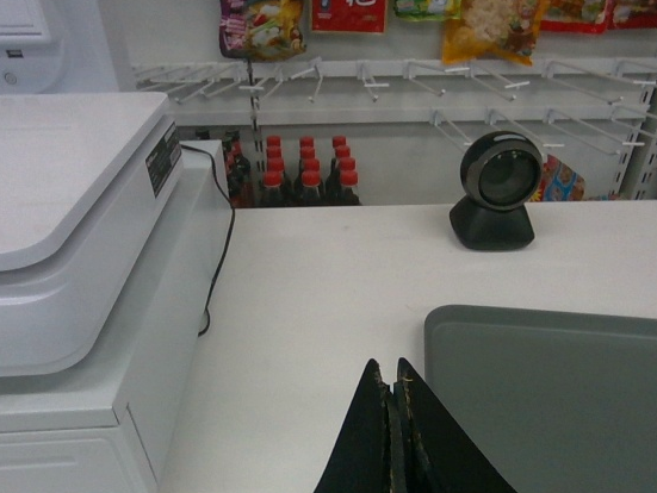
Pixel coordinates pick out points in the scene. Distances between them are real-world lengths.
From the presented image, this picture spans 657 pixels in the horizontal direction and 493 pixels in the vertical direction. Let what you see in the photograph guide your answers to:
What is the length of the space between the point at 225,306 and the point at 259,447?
17.3 cm

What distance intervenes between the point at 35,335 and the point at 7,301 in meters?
0.020

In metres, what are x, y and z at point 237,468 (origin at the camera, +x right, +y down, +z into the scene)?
(-0.062, 0.154, 0.326)

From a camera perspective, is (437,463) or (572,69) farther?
(572,69)

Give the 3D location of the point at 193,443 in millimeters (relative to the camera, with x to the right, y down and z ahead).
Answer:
(-97, 143, 344)

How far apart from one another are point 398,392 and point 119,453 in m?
0.230

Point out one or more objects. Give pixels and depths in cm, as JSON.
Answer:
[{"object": "white register box", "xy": [44, 281], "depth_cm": 22.5}]

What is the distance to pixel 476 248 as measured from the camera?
0.565 metres

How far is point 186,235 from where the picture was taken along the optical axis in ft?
1.330

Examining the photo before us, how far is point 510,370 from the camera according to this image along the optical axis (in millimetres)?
398

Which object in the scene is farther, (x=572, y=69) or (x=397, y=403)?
(x=572, y=69)

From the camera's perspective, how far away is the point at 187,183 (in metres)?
0.483

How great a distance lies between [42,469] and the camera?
0.263 meters

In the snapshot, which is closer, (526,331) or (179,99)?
(526,331)

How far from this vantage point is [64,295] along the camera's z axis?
0.232 m

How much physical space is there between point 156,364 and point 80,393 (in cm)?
6.3

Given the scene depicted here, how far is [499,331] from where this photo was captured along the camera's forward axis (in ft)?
1.448

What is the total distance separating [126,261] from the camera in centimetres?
30.6
